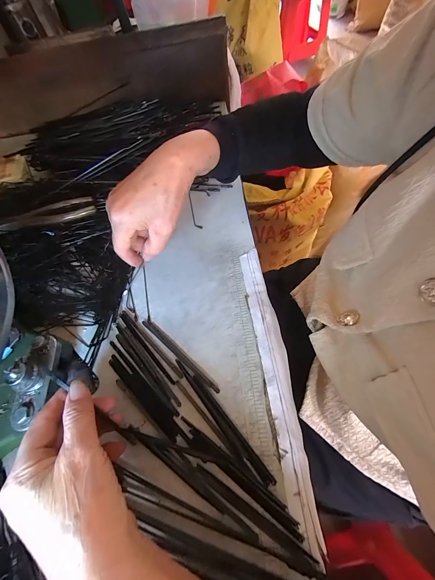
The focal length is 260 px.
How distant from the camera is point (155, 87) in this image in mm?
452

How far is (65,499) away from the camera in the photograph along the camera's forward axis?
0.148 metres

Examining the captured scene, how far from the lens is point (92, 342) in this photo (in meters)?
0.282

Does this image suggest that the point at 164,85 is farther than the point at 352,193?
No

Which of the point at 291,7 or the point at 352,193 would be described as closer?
the point at 352,193

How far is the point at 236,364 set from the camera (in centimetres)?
26.1

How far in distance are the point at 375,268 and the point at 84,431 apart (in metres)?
0.248

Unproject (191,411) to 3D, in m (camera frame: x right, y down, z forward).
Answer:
(-0.025, 0.109, 0.244)

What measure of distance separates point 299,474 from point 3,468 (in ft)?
0.842

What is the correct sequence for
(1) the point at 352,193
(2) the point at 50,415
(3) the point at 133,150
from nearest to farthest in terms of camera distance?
(2) the point at 50,415 < (3) the point at 133,150 < (1) the point at 352,193

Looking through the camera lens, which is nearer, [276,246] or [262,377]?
[262,377]

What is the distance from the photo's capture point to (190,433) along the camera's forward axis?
235mm

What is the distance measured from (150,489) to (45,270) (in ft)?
0.851

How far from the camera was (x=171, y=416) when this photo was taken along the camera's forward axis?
24.2 centimetres

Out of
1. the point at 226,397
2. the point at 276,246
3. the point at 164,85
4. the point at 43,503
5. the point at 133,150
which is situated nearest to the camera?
the point at 43,503

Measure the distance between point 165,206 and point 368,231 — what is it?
0.178 metres

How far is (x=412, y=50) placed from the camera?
0.593 feet

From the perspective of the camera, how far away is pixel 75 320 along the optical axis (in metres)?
0.292

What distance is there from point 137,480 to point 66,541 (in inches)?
3.57

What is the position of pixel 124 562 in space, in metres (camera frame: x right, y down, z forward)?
(-0.049, 0.139, 0.141)

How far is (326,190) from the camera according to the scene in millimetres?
669

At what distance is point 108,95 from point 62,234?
11.55 inches

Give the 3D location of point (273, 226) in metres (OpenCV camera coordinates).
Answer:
(0.134, -0.158, 0.646)
